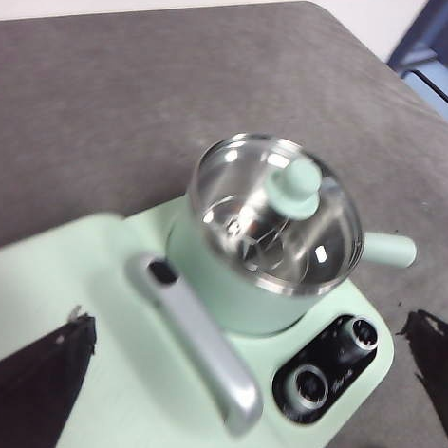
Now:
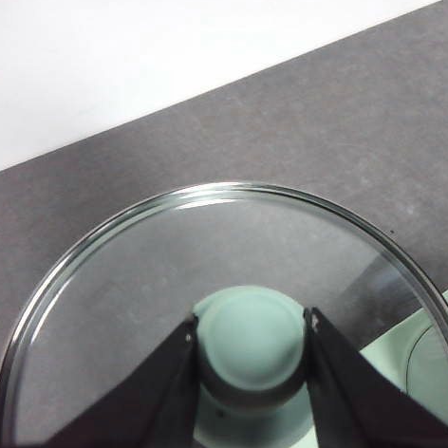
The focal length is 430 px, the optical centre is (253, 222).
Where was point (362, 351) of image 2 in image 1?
[130, 218]
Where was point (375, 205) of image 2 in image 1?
[171, 134]
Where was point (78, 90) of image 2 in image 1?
out of view
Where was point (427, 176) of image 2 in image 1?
[219, 120]
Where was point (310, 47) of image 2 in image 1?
[131, 8]
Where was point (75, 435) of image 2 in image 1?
on the gripper
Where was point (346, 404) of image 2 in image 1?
on the gripper
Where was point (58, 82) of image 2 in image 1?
out of view
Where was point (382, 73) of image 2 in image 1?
[193, 42]
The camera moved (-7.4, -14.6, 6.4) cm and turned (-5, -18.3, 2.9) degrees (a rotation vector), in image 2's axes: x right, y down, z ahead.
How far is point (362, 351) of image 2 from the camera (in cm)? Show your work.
Match in image 1: (130, 218)
Lens distortion: small
With the camera's turn undone = (130, 218) rotated by (5, 18.3, -2.9) degrees = (269, 184)
Parallax in y = 184 - 351 = -167 px
Pixels from centre = 184 - 222 = -38 px
Depth = (focal length * move down - pixels from centre * move ahead) / parallax = (430 * (-14.6) - (-38) * 6.4) / (-167) = (-6278 - (-243.2)) / (-167) = -6034.8 / (-167) = 36.1 cm
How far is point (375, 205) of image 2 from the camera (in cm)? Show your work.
Match in image 1: (171, 134)
Lens distortion: small
With the camera's turn undone = (171, 134) rotated by (5, 18.3, -2.9) degrees = (304, 96)
Parallax in y = 96 - 205 = -109 px
Pixels from centre = 96 - 222 = -126 px
Depth = (focal length * move down - pixels from centre * move ahead) / parallax = (430 * (-14.6) - (-126) * 6.4) / (-109) = (-6278 - (-806.4)) / (-109) = -5471.6 / (-109) = 50.2 cm
